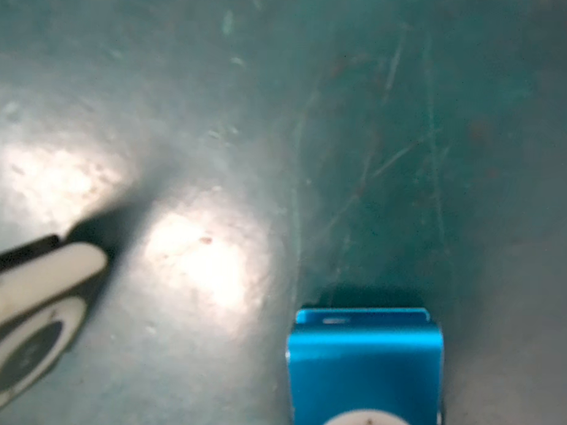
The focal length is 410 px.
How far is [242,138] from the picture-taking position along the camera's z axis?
80 mm

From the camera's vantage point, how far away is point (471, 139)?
71mm

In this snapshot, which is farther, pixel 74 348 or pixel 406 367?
pixel 74 348

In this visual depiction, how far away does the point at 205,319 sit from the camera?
92mm

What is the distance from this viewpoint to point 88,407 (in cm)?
10.4

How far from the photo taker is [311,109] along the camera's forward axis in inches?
2.97

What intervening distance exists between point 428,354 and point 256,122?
0.165 feet

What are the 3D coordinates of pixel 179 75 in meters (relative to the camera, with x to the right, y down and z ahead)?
(-0.017, -0.023, 0.079)

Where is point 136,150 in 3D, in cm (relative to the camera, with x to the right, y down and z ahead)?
(-2.6, -1.1, 8.4)

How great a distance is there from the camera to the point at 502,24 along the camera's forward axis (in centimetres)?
6.5

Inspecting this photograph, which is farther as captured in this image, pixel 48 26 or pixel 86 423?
pixel 86 423

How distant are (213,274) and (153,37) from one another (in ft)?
0.14

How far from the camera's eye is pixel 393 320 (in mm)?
77

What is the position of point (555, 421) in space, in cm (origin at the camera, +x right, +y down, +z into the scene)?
(6.1, 4.4, 8.3)

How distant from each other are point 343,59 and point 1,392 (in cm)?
8.0

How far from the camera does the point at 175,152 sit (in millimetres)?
83

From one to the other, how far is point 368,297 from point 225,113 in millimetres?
43

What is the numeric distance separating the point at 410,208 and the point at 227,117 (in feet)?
0.12

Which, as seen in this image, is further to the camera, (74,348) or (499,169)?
(74,348)

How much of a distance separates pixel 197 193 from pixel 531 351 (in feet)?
0.25

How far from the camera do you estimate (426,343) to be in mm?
71
